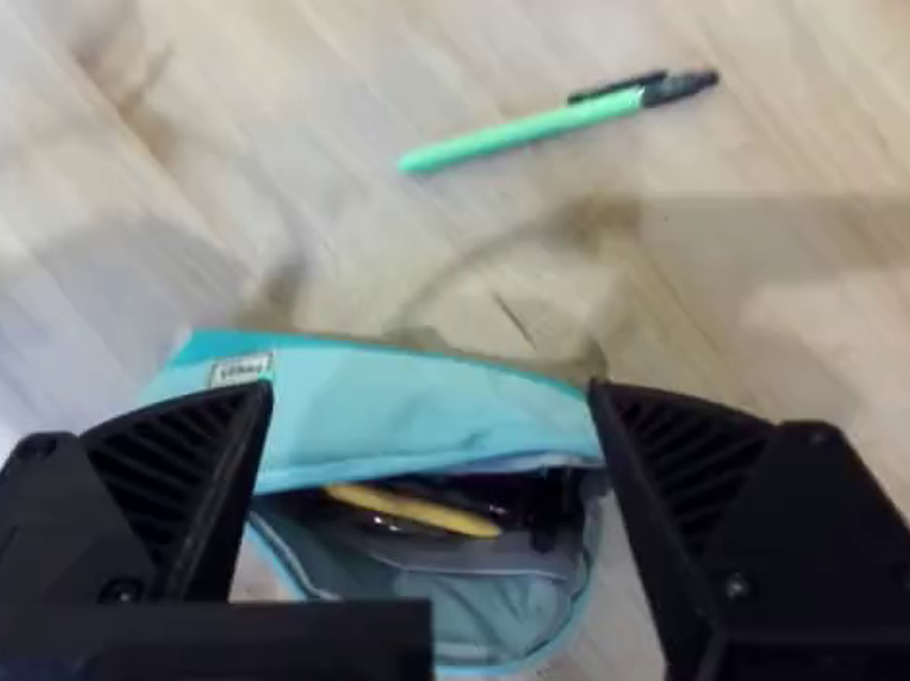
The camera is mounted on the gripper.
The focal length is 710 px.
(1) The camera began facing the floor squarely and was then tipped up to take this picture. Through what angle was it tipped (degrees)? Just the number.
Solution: 12
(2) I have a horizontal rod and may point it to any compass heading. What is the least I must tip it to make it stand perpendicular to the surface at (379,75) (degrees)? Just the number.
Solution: 90
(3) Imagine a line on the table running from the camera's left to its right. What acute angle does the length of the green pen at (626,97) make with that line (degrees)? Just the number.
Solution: 14
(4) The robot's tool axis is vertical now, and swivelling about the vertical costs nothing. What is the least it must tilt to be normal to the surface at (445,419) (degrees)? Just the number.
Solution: 54
